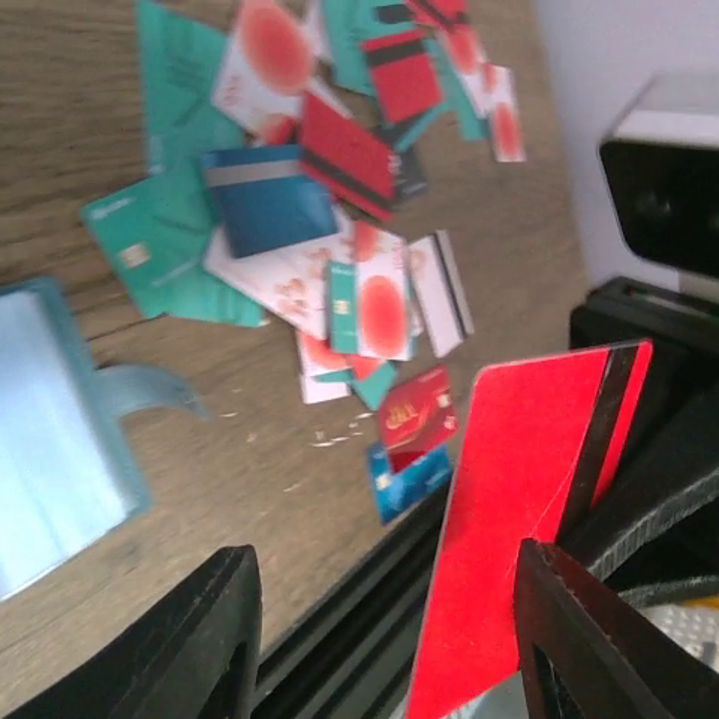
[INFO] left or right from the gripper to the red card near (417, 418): right
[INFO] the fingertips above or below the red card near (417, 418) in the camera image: below
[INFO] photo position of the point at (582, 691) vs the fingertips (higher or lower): lower
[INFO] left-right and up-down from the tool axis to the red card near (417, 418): 2 centimeters to the right and 14 centimeters down
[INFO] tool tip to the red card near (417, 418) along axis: 29 centimeters
